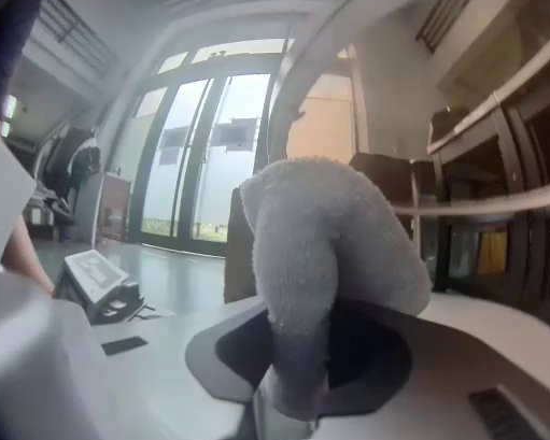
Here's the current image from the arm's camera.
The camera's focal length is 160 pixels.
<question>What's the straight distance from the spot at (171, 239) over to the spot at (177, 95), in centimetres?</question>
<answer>210.2 centimetres.</answer>
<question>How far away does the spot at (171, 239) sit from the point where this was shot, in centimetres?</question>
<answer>176.2 centimetres.</answer>
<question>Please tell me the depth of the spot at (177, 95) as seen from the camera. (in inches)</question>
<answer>76.8 inches.</answer>
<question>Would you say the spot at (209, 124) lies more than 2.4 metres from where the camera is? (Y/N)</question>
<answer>N.</answer>
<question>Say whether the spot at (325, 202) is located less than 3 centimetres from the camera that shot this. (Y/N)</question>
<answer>N.</answer>
